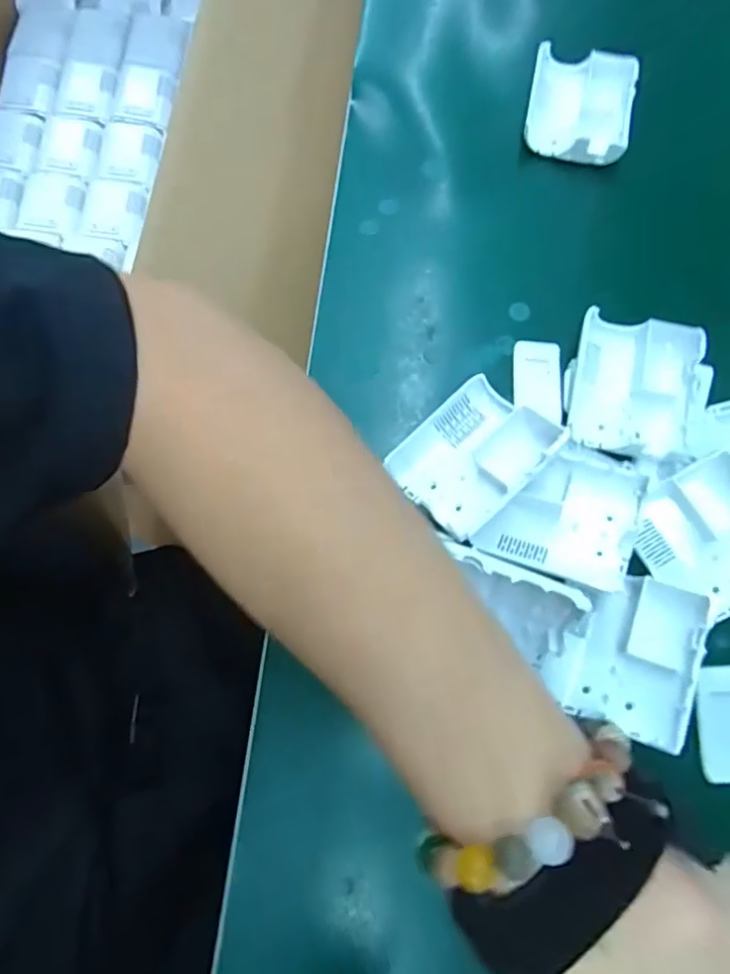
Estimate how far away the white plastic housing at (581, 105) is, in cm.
38.6
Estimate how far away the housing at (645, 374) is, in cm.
32.6
